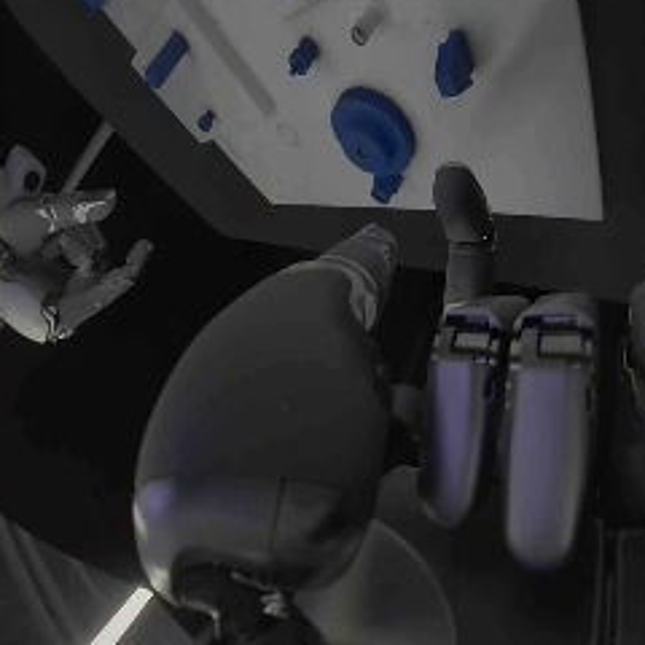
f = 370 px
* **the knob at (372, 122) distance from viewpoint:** 22.0 cm
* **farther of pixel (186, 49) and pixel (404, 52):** Pixel (186, 49)
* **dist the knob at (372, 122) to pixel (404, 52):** 5.0 cm
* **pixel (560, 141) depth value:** 15.6 cm
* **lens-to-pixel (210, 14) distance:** 23.1 cm
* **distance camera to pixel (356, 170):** 30.4 cm
